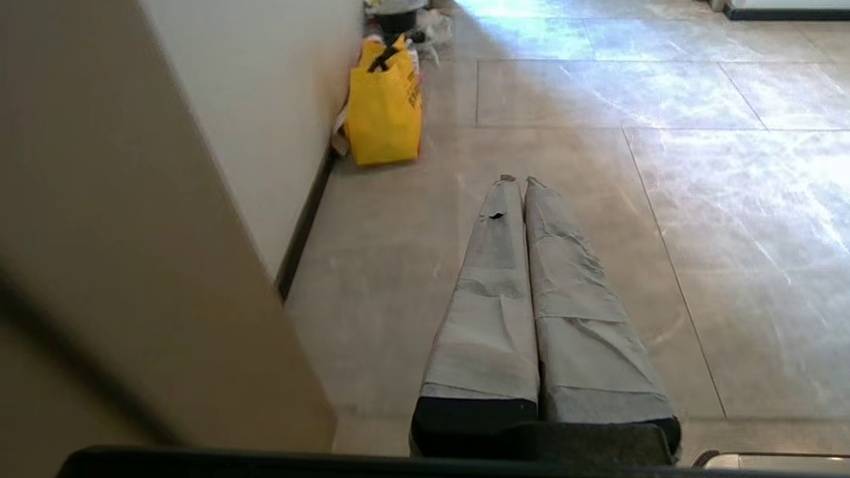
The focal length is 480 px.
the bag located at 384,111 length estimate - 30.9cm
